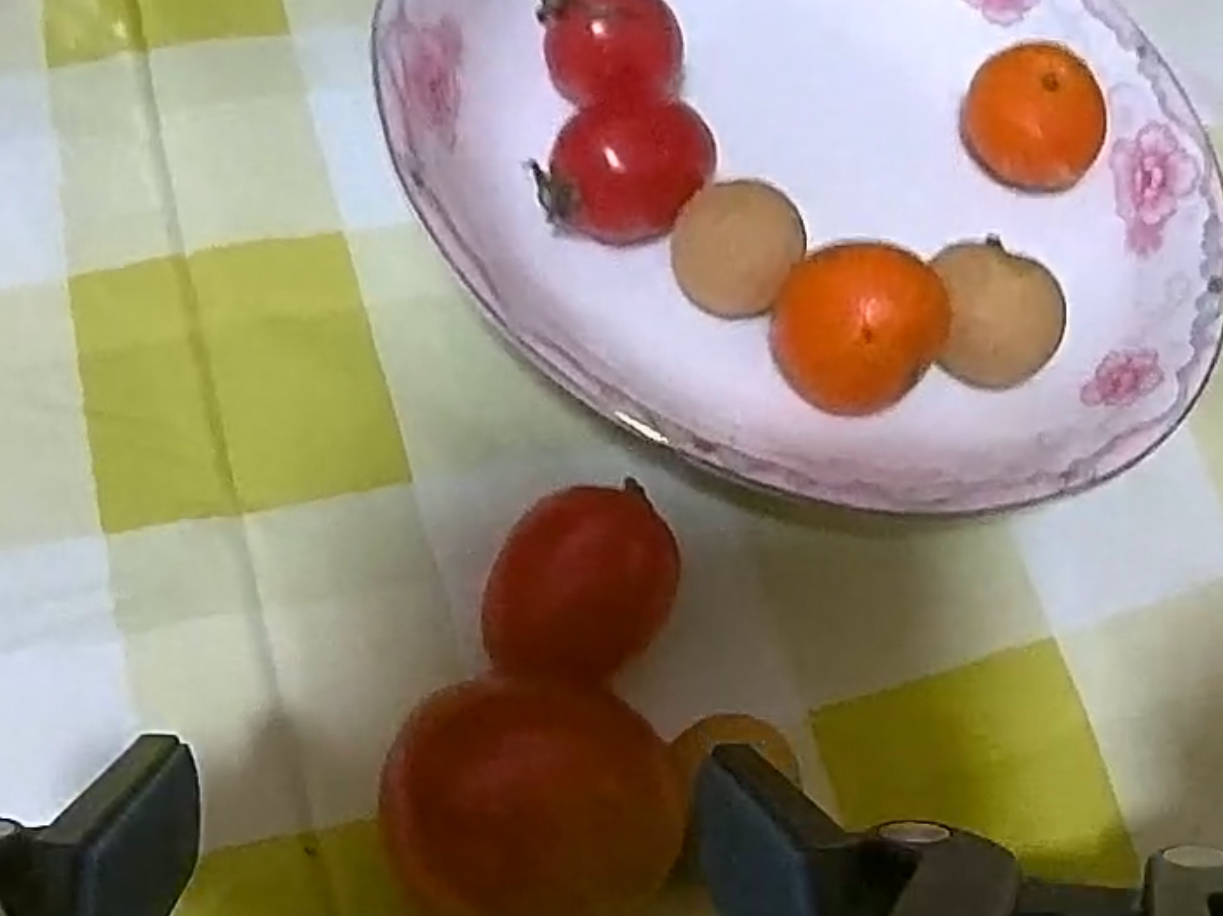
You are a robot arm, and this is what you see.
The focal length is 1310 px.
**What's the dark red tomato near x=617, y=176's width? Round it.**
~0.03 m

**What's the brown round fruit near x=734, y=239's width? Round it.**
~0.02 m

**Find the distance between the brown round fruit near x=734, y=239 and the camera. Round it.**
~0.23 m

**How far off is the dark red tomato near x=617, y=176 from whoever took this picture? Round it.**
~0.24 m

